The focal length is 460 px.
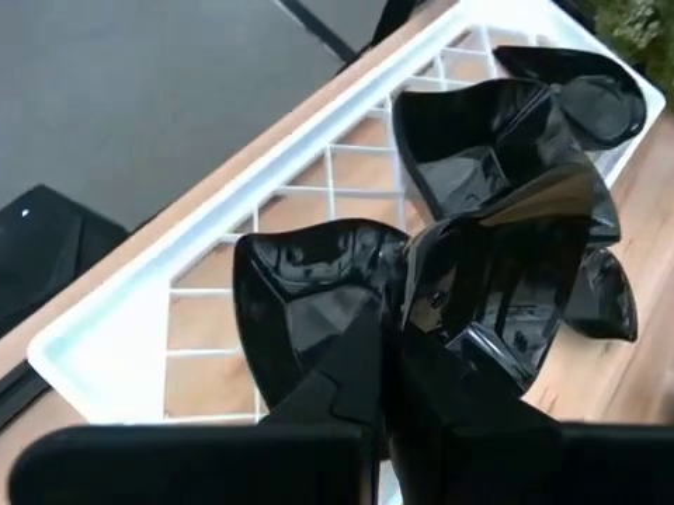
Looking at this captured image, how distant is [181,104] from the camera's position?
4.628 ft

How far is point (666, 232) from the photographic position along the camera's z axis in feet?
1.560

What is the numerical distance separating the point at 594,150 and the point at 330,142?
158 mm

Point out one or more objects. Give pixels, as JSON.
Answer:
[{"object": "glossy black wavy-edged mini plate", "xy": [308, 303]}]

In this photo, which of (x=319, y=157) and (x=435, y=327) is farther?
(x=319, y=157)

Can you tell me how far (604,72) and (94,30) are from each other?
5.248 feet

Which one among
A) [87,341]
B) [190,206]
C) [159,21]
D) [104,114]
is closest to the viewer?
[87,341]

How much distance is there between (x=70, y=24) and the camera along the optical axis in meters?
1.415

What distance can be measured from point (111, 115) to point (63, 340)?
54.08 inches

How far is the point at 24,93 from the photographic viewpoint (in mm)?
1297

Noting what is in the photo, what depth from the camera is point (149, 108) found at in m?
1.377

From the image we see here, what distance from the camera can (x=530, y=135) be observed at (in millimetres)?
232

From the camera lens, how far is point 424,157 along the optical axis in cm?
21.7

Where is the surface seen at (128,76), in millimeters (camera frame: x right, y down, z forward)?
(-641, -542, 1400)

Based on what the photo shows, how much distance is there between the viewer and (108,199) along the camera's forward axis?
4.083 feet

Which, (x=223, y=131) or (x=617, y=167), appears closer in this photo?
(x=617, y=167)

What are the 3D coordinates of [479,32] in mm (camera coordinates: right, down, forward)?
(91, -141, 291)

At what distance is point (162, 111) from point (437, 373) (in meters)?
1.490
